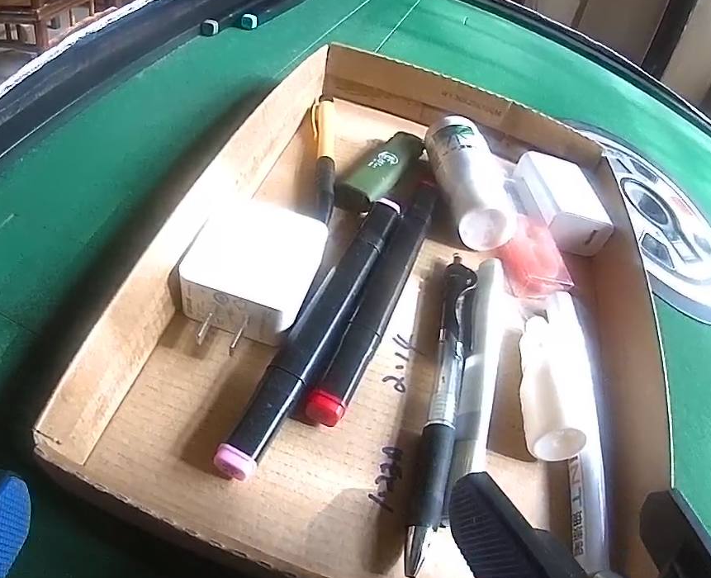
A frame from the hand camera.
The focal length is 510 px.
(1) Please tell me the depth of the surface at (45, 425) as seen from the camera.
Solution: ~11.4 cm
(2) Tell me the distance between the camera and the black pen at pixel (438, 409).
Solution: ~17.9 cm
(3) I'm trying to tell which is farther from the camera, the surface at (295, 378) or the surface at (196, 575).
Solution: the surface at (295, 378)
(4) Measure the tray at pixel (116, 393) to the black pen at pixel (438, 409), straight line.
Solution: ~11.3 cm
(5) Distance of the tray at pixel (116, 393) from the lens?
Solution: ~15.3 cm
(6) The surface at (295, 378) from the surface at (32, 483), distance?
Solution: ~9.6 cm
(7) Given the surface at (87, 13) and the surface at (305, 16), return the one closer to the camera.
Solution: the surface at (305, 16)
(8) Between the surface at (32, 483) and the surface at (62, 131), which is further from where the shot was taken?
Solution: the surface at (62, 131)
